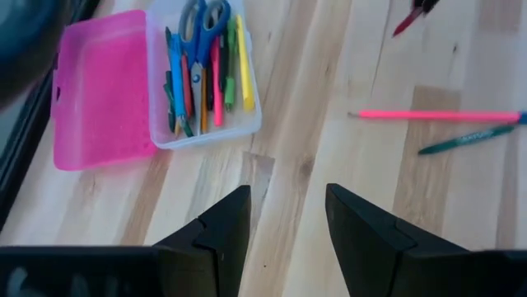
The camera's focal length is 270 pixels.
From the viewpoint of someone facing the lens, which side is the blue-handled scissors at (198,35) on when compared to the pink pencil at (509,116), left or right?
right
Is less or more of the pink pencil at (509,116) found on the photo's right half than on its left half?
more
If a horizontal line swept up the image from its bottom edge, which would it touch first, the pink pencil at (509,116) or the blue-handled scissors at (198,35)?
the pink pencil
